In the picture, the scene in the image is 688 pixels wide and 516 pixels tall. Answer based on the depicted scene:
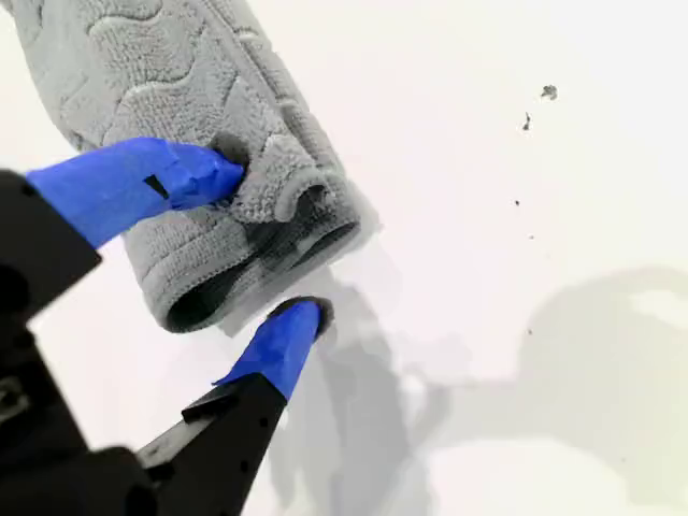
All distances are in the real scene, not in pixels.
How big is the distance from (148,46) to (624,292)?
0.138 m

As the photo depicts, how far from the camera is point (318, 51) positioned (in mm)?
143

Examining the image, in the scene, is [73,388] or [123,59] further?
[73,388]

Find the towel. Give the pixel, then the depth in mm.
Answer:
(162, 75), 127 mm

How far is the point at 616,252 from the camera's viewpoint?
123mm

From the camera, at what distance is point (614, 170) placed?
120 mm

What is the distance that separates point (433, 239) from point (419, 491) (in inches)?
3.06

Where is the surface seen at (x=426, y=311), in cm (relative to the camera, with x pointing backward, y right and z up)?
(-14.1, 2.3, -1.6)

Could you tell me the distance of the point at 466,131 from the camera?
0.131 metres

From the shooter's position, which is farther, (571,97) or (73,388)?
(73,388)

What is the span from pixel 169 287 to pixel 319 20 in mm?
88

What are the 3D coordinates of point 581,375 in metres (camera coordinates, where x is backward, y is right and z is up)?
(-0.130, 0.062, -0.032)

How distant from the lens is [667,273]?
12.0 centimetres

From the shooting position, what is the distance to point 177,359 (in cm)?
17.3

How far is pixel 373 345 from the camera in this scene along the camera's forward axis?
0.147 metres

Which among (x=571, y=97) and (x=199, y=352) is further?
(x=199, y=352)

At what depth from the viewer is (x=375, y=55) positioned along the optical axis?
0.454 feet

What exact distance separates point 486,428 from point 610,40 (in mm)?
106
